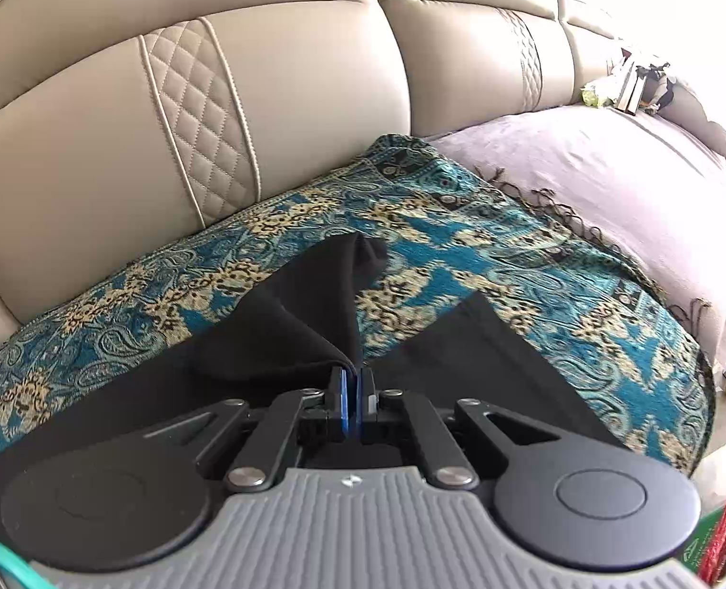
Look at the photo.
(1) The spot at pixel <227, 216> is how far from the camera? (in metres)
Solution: 0.404
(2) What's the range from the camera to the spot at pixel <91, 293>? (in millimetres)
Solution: 311
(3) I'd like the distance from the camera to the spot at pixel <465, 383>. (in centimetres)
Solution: 22.5
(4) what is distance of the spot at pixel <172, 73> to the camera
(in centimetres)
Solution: 28.7
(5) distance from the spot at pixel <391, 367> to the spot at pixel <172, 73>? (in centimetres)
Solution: 36.8
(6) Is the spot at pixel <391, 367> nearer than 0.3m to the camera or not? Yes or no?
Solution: Yes
